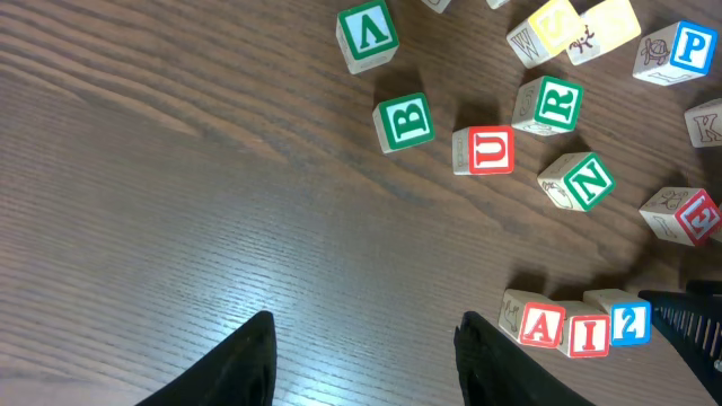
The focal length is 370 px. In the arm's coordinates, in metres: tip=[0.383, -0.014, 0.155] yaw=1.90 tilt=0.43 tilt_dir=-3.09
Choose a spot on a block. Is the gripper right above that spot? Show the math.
Block: pixel (675, 52)
Spot straight below the gripper: (332, 240)
Gap right in the picture ≈ 0.224 m
Gap up in the picture ≈ 0.130 m
Picture right, in the arm's axes = (cos(yaw), sin(yaw)) = (cos(1.90), sin(1.90)) = (-0.323, 0.946)
Picture up, in the arm's axes = (-sin(yaw), cos(yaw)) = (-0.946, -0.323)
Move = gap right × picture right + gap up × picture up = 0.224 × (-0.323, 0.946) + 0.130 × (-0.946, -0.323) = (-0.195, 0.170) m
Target = tip + move = (0.383, -0.014) + (-0.195, 0.170) = (0.188, 0.156) m
Length of the move = √((-0.195)² + 0.170²) = 0.259 m
Lined up (within 0.02 m)? 0.259 ≥ 0.02, so no
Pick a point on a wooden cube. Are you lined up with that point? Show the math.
Wooden cube: pixel (680, 213)
Spot straight below the gripper: (332, 240)
Gap right in the picture ≈ 0.236 m
Gap up in the picture ≈ 0.022 m
Picture right, in the arm's axes = (cos(yaw), sin(yaw)) = (cos(1.90), sin(1.90)) = (-0.323, 0.946)
Picture up, in the arm's axes = (-sin(yaw), cos(yaw)) = (-0.946, -0.323)
Move = gap right × picture right + gap up × picture up = 0.236 × (-0.323, 0.946) + 0.022 × (-0.946, -0.323) = (-0.097, 0.216) m
Target = tip + move = (0.383, -0.014) + (-0.097, 0.216) = (0.286, 0.202) m
Length of the move = √((-0.097)² + 0.216²) = 0.237 m
Lined up (within 0.02 m)? 0.237 ≥ 0.02, so no
